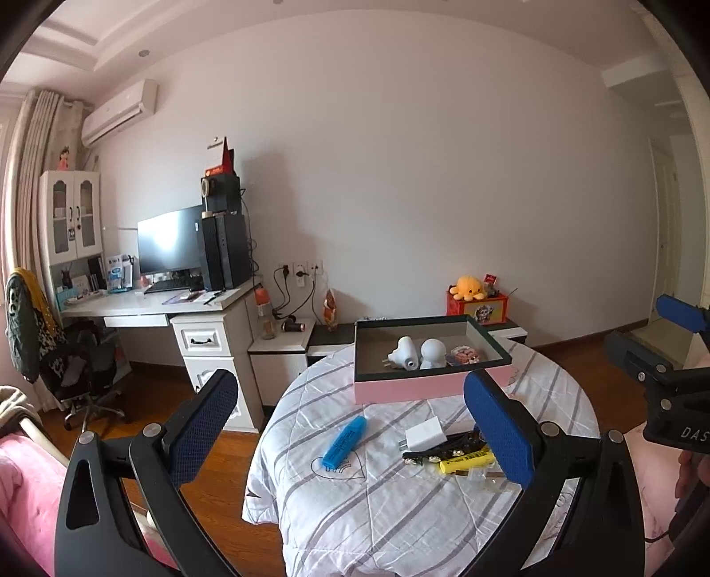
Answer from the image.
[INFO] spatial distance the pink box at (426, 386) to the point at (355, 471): 0.6 ft
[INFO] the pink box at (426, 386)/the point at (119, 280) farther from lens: the point at (119, 280)
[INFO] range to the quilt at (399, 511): 0.7 ft
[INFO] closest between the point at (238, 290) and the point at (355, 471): the point at (355, 471)
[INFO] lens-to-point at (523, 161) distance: 4.5 ft
